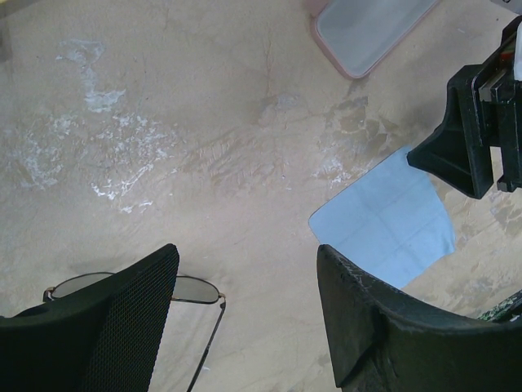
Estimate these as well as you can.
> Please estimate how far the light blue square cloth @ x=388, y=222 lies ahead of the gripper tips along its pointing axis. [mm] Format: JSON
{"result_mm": 130}
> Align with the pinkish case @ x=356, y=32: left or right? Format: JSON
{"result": "right"}
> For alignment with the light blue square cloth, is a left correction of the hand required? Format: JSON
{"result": false}
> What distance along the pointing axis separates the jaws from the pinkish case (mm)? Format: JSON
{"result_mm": 230}
